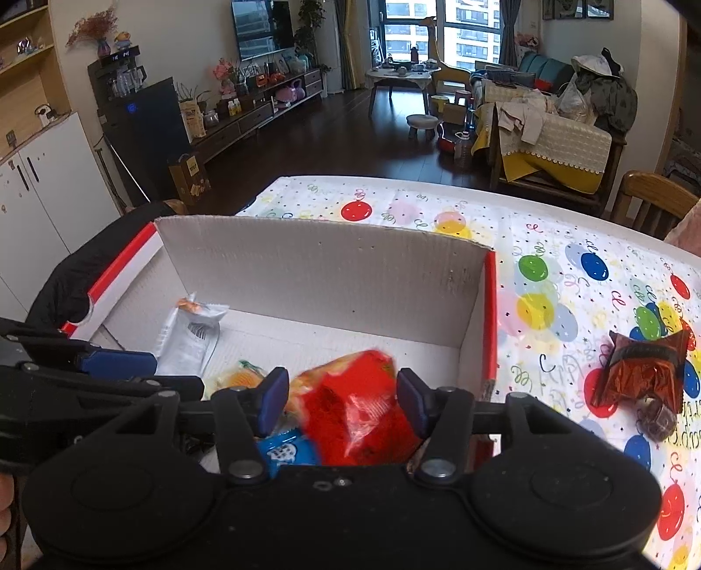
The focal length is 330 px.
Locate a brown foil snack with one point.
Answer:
(644, 373)

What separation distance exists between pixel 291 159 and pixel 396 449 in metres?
2.495

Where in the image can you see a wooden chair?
[653, 197]

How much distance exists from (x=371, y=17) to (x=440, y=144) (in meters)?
2.893

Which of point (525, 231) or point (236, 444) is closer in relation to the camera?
point (236, 444)

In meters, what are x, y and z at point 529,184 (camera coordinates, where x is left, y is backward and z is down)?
(-1.069, -1.598, -0.662)

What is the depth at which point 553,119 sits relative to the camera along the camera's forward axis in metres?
1.263

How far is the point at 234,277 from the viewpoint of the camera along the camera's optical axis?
273 mm

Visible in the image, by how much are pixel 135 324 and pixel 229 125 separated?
8.358 feet

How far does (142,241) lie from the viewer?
0.237 m

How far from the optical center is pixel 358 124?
2787 millimetres

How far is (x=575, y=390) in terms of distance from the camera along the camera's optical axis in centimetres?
21.7

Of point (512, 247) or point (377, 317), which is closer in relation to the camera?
point (377, 317)

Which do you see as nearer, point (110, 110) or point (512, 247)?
point (512, 247)

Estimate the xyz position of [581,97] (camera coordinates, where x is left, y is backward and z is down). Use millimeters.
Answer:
(-1347, -1223, -1141)

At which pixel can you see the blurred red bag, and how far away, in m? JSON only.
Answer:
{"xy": [355, 408], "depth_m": 0.131}

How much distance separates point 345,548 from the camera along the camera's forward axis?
3.8 centimetres

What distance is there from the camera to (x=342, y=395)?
0.135 meters

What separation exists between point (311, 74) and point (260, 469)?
418.0 cm

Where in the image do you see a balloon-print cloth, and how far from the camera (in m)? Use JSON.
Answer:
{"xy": [561, 280], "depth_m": 0.301}

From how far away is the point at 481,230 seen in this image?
0.364 m
